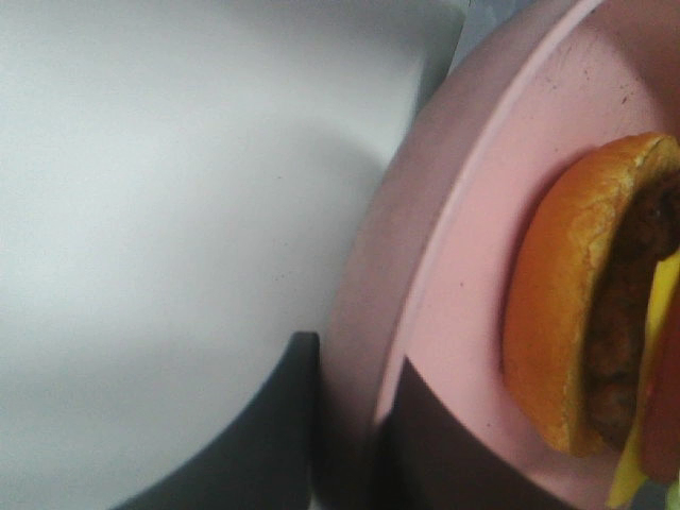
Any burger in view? yes
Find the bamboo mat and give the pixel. This image doesn't seem to have a bamboo mat in it.
